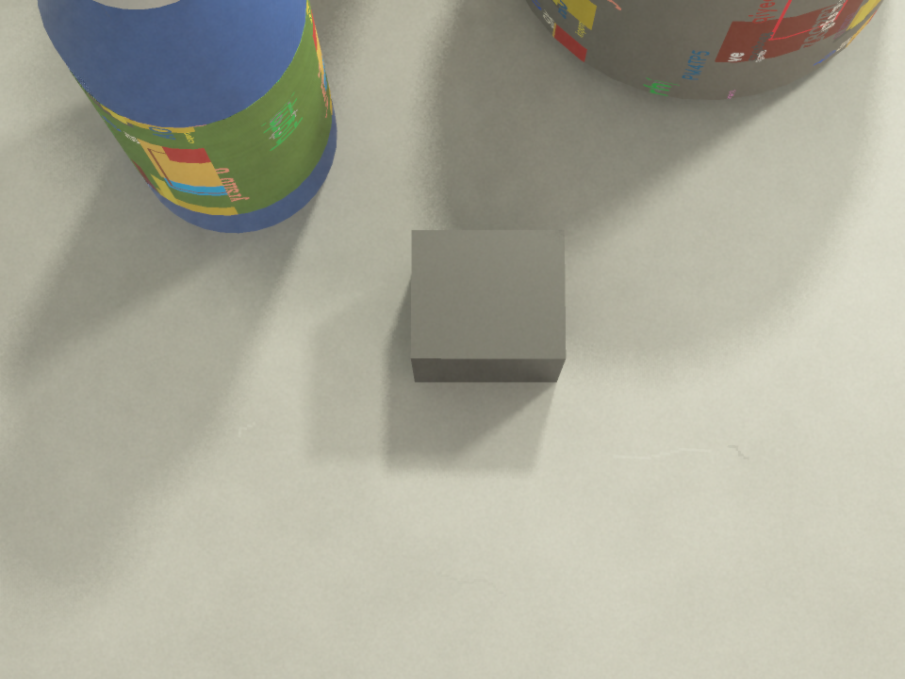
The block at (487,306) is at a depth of 12.2 in.
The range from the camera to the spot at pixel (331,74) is 13.8 in.
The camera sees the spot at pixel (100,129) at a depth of 13.7 in.
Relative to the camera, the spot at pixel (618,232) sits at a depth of 13.5 in.
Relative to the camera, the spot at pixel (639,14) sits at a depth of 12.0 in.
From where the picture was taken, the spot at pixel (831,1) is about 11.7 in away.
